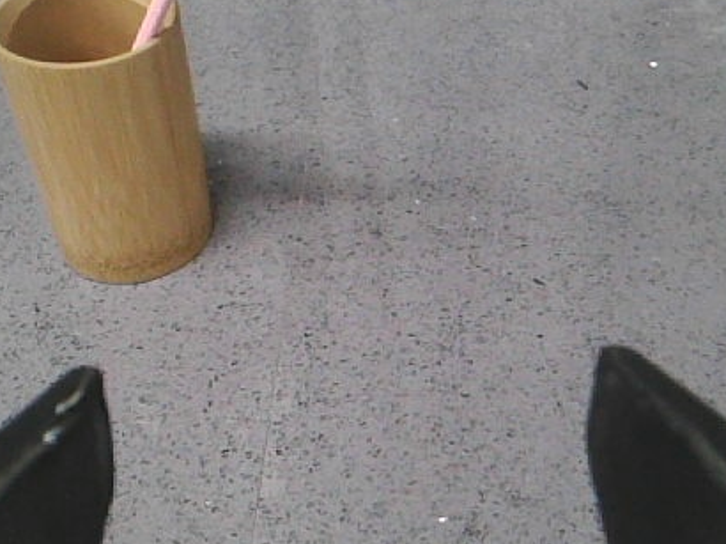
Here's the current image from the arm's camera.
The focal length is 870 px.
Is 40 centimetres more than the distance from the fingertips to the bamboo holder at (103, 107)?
yes
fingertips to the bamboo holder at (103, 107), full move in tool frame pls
10.1 centimetres left, 2.3 centimetres down, 24.0 centimetres forward
